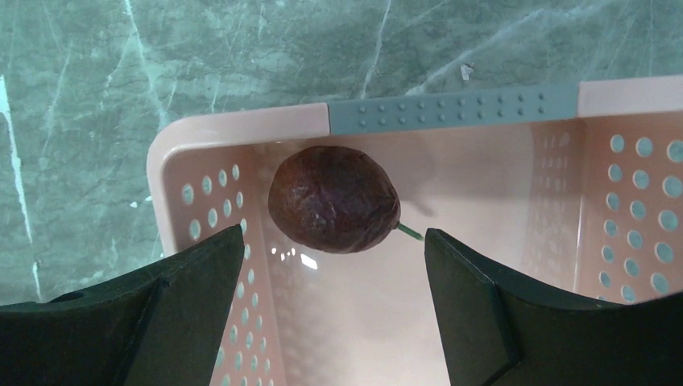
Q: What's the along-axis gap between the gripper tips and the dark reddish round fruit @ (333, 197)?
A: 0.015 m.
